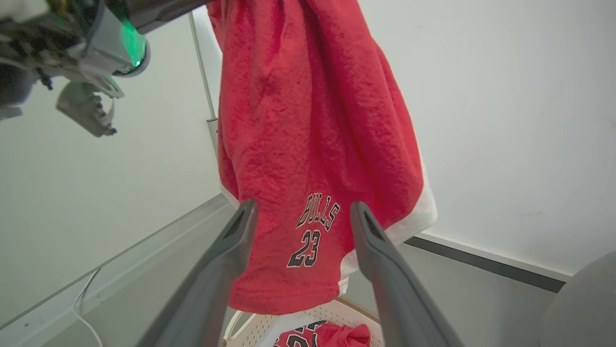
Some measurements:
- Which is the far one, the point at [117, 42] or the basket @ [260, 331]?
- Farther: the basket @ [260, 331]
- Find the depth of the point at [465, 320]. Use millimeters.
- Roughly 542 millimeters from the viewpoint.
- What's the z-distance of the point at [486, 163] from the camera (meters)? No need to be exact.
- The point at [486, 163] sits about 0.55 meters away.
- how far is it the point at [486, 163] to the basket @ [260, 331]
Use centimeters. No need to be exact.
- They're about 63 centimeters apart.
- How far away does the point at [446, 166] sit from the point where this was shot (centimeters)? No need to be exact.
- It's 60 centimeters away.
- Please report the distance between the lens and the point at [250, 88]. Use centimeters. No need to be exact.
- I'd say 13 centimeters.
